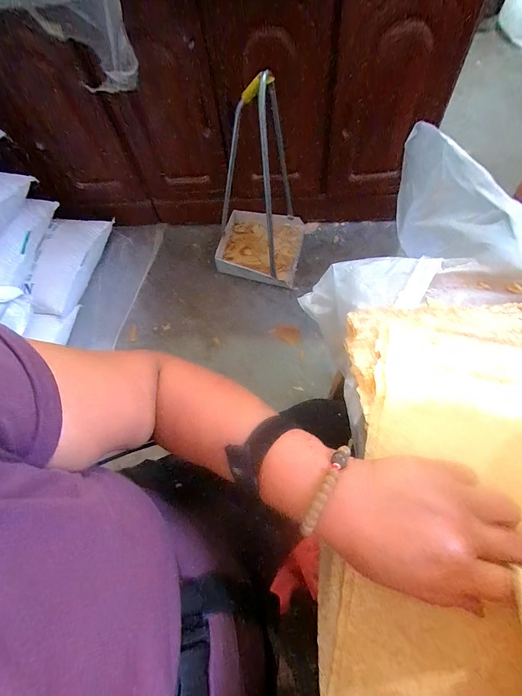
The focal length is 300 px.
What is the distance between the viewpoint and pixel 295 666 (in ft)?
1.940

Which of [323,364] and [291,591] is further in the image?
[323,364]

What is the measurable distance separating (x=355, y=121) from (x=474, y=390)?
866 mm

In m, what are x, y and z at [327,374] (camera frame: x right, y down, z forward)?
(0.192, 0.077, 0.872)

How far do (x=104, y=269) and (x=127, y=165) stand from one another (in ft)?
1.265

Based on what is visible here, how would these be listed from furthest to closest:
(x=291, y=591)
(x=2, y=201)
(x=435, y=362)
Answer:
(x=2, y=201), (x=291, y=591), (x=435, y=362)

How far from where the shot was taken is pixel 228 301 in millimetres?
1048

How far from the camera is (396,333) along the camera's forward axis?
0.352 metres

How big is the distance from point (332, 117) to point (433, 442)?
0.889 m

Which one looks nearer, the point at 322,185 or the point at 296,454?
the point at 296,454

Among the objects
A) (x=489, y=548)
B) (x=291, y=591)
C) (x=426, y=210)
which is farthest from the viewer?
(x=291, y=591)

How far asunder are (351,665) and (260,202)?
1.161m

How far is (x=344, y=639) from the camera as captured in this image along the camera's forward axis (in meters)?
0.241

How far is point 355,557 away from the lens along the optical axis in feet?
0.698

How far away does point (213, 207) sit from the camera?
3.577ft

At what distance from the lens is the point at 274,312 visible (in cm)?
101.0

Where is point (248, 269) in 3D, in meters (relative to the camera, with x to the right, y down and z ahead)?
(-0.043, -0.277, 1.061)

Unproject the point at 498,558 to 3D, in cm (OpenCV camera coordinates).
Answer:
(15.8, 14.0, 20.0)

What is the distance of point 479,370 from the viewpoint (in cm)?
32.5

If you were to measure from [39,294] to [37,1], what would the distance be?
0.724 metres

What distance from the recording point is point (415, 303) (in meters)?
0.396

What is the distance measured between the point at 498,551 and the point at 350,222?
1158 mm

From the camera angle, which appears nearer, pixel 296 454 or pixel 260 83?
pixel 296 454
